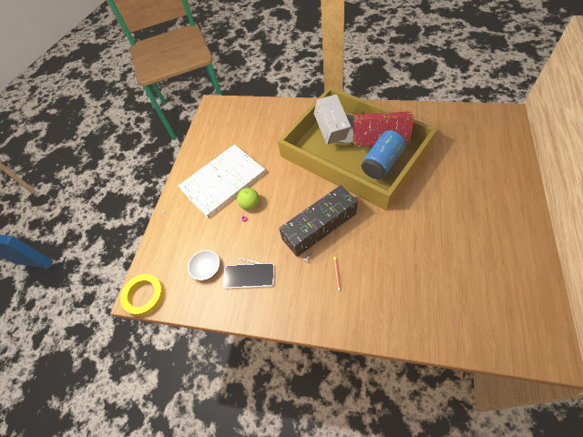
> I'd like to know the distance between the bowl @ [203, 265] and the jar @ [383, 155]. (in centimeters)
Roughly 60.5 centimetres.
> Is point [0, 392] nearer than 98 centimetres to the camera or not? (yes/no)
No.
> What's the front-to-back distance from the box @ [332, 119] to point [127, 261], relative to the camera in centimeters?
Roughly 83.3 centimetres.
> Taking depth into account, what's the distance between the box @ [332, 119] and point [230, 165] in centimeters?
Roughly 36.4 centimetres.
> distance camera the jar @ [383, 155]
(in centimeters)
Roughly 101.2 centimetres.
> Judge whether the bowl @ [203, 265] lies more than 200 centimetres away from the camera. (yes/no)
No.
